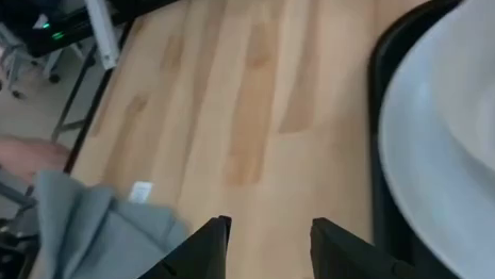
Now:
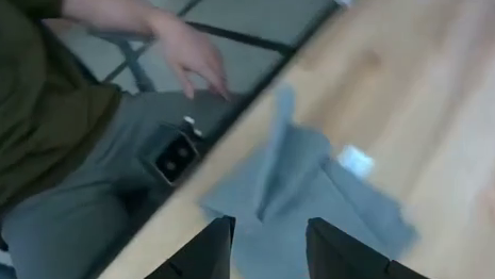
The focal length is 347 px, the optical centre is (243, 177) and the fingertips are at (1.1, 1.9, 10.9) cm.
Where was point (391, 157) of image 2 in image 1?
[163, 174]
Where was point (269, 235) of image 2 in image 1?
out of view
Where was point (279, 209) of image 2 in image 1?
[76, 265]
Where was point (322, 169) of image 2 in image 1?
[111, 211]
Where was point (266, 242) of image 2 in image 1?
out of view
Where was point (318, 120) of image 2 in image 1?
[111, 172]
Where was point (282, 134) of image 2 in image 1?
[71, 202]
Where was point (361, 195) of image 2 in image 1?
[144, 216]
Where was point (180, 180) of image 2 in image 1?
out of view
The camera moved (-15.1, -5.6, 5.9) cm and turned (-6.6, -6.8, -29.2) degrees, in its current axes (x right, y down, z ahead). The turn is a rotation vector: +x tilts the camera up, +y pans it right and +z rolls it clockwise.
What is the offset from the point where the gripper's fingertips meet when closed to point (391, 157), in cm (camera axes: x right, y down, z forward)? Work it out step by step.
Same point in image 1: (163, 174)
Lens distortion: small
Without the rotation = (163, 174) rotated by (6.6, 6.8, 29.2) degrees = (224, 108)
Parallax in x = 224 - 391 = -167 px
Pixels from centre = 224 - 243 = -19 px
Depth = (focal length · move right - pixels from centre · move ahead) / parallax = (347 · (-15.1) - (-19) · 5.9) / (-167) = (-5239.7 - (-112.1)) / (-167) = -5127.6 / (-167) = 30.7 cm
Right of the camera = (x - centre x) · depth / focal length = (391 - 243) · 30.7 / 347 = 13.1 cm
Down from the camera = (y - centre y) · depth / focal length = (157 - 177) · 30.7 / 347 = -1.8 cm
Offset = (right, down, depth) - fingertips = (13.1, -1.8, 30.7) - (1.1, 1.9, 10.9) = (12.0, -3.7, 19.8) cm
Between the fingers? no
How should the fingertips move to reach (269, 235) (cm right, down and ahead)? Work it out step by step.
Same point in image 1: out of view, so can't triangulate
Depth by eye ≈ 28.6 cm
Right of the camera = (x - centre x) · depth / focal length = (269 - 243) · 28.6 / 347 = 2.1 cm
Down from the camera = (y - centre y) · depth / focal length = (235 - 177) · 28.6 / 347 = 4.8 cm
Offset = (right, down, depth) - fingertips = (2.1, 4.8, 28.6) - (1.1, 1.9, 10.9) = (1.0, 2.9, 17.7) cm
Between the fingers? no
